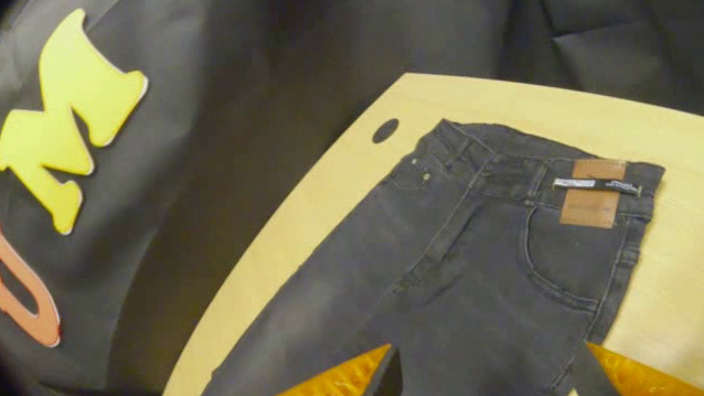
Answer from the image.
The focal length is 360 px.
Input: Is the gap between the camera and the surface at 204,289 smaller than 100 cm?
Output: yes
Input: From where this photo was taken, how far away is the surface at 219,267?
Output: about 0.726 m
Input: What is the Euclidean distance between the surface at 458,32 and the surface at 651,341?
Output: about 0.715 m
